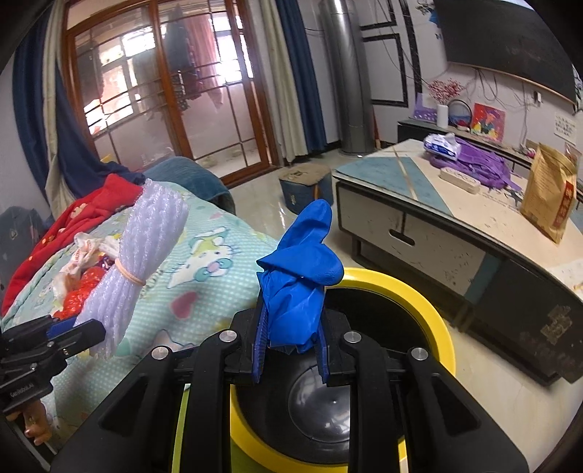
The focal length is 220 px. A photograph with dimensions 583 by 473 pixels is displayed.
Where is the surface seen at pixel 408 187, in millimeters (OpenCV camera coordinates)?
(378, -166, 628)

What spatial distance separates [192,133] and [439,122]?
82.67 inches

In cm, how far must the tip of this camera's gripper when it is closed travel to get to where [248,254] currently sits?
16.4

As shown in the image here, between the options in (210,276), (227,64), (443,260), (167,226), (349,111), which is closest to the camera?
(167,226)

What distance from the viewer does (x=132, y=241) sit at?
0.12 metres

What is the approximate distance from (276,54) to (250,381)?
2.13 metres

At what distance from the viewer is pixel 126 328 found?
12.8 cm

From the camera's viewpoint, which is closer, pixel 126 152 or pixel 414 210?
pixel 414 210

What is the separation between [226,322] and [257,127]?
2156 mm

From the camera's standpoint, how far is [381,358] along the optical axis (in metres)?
0.06

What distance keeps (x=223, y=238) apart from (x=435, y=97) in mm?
2011

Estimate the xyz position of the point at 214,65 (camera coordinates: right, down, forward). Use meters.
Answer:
(-0.685, -1.570, 1.483)

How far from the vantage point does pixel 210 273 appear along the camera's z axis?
0.25 meters

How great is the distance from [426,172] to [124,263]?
89.2cm

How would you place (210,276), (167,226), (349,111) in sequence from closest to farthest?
1. (167,226)
2. (210,276)
3. (349,111)

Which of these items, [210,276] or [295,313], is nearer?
[295,313]

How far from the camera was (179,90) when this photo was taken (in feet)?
4.70

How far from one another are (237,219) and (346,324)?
30.7cm

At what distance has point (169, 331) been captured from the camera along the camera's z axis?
7.87 inches

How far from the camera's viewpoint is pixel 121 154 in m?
1.37

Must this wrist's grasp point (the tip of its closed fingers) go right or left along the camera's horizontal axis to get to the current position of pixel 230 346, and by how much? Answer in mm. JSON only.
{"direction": "left", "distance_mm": 22}

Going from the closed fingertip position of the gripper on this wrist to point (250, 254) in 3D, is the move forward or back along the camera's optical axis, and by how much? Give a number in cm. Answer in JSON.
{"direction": "forward", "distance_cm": 15.2}

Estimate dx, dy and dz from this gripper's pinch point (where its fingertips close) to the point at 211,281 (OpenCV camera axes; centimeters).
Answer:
(-9.2, 1.2, 11.5)

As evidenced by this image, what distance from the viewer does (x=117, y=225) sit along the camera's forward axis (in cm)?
46.8

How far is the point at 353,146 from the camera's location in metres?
2.11

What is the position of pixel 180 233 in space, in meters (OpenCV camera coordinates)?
(-0.079, -0.004, 0.148)

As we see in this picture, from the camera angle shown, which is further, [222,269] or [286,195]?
[286,195]
